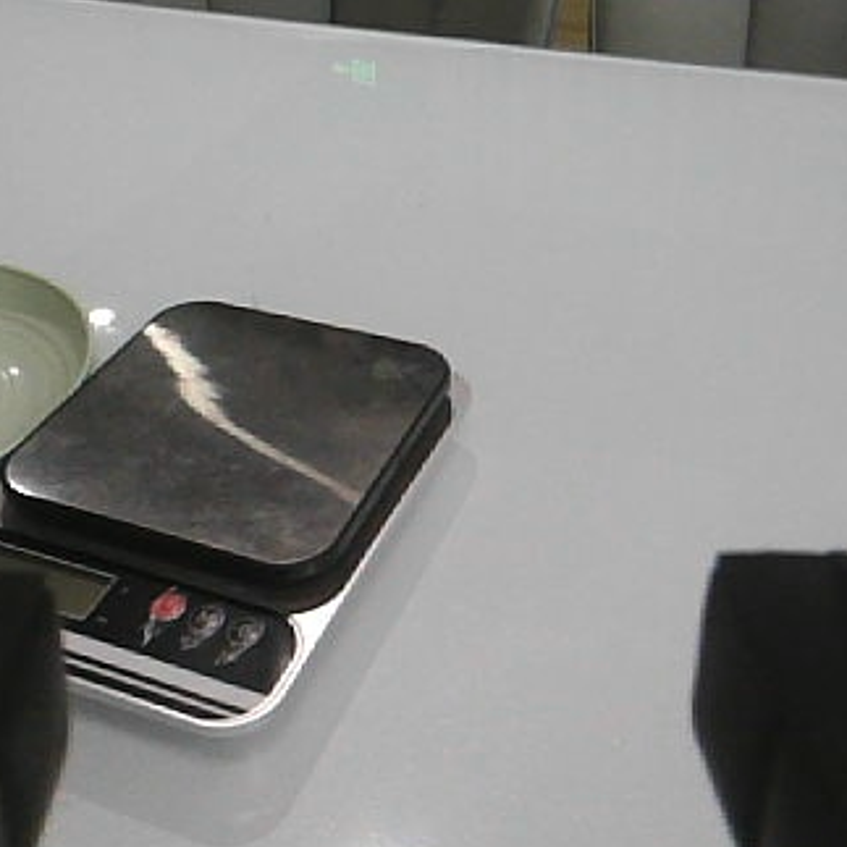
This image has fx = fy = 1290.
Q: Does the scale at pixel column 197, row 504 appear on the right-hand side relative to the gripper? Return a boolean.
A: False
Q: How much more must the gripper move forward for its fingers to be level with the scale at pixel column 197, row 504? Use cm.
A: ~29.9 cm.
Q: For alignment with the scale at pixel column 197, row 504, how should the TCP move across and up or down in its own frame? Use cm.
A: 5.9 cm to the left and 15.3 cm down.
